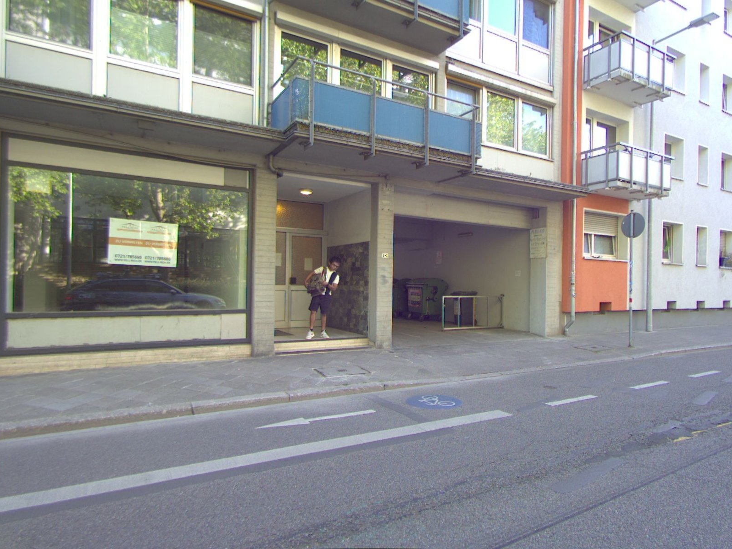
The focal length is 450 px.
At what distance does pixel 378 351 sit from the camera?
8.97 meters

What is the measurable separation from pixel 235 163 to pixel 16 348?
4260 mm

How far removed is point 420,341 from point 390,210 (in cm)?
294

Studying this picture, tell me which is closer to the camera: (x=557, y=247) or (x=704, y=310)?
(x=557, y=247)

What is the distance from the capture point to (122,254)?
734 centimetres

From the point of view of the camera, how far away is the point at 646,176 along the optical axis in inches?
479

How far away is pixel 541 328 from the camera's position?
12.0m

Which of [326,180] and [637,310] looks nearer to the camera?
[326,180]

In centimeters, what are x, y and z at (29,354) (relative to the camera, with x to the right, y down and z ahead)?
(-491, 113, 668)

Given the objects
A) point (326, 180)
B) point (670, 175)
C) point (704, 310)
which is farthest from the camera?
point (704, 310)

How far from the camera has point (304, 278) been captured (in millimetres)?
9196

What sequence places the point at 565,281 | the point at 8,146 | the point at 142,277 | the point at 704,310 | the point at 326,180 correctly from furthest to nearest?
the point at 142,277
the point at 704,310
the point at 565,281
the point at 326,180
the point at 8,146

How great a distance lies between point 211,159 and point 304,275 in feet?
9.13

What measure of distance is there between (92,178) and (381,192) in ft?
17.1

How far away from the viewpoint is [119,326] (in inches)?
289

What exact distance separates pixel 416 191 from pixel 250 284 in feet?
14.9

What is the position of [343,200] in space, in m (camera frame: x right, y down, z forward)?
(-0.53, -1.70, 10.70)

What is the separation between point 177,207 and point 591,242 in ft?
38.1

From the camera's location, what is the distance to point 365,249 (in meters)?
9.63

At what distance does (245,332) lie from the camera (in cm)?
818

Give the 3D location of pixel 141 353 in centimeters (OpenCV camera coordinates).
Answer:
(-364, 123, 737)

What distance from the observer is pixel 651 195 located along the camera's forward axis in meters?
14.2

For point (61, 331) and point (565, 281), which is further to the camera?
point (565, 281)
